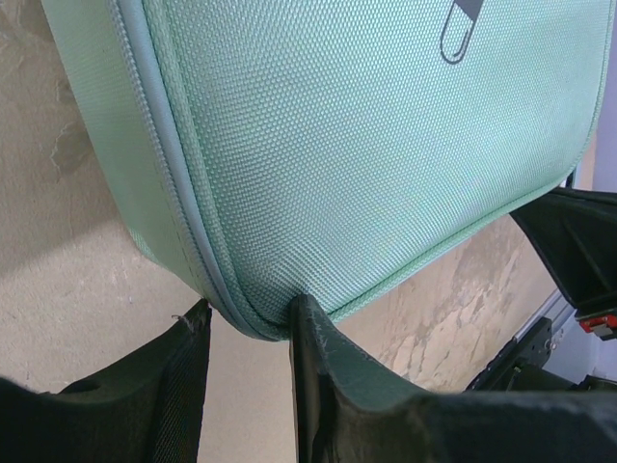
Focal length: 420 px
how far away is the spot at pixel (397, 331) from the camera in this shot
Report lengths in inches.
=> 13.9
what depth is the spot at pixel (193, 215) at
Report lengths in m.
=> 0.117
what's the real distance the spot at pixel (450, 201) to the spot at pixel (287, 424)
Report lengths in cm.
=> 19.6
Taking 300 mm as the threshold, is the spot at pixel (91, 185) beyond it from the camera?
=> no
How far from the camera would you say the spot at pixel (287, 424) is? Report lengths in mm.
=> 290
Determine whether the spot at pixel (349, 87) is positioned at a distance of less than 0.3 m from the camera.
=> yes
